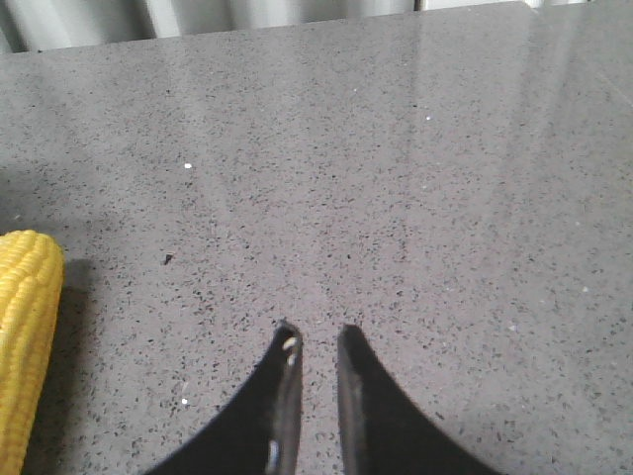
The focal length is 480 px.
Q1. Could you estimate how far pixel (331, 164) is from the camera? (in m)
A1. 0.357 meters.

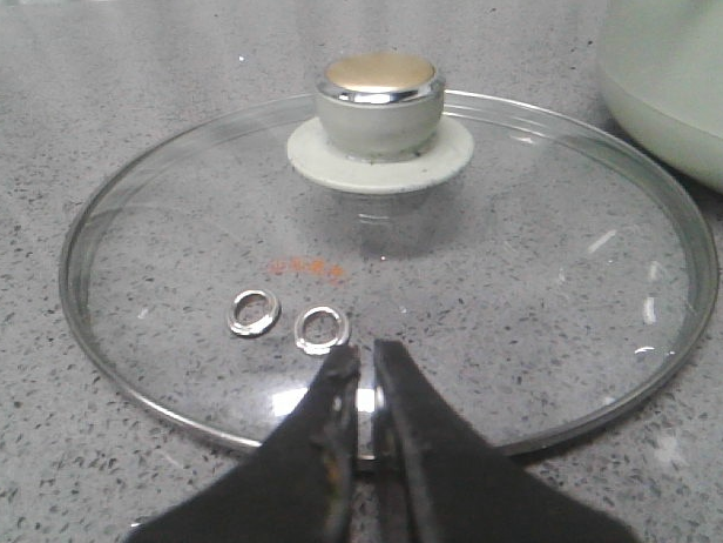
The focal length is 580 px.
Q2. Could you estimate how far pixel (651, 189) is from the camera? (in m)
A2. 0.246 meters.

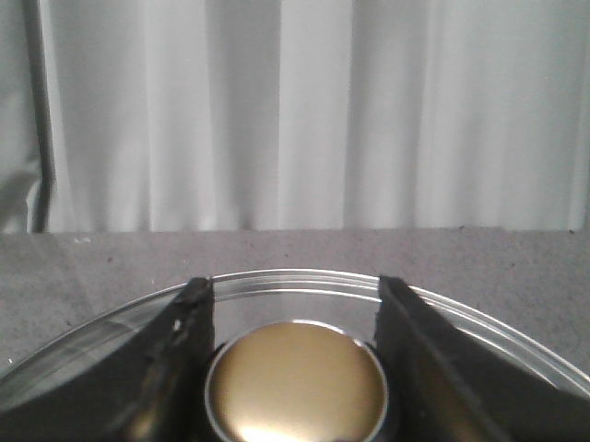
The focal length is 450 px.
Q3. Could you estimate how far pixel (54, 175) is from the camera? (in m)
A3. 0.640 meters.

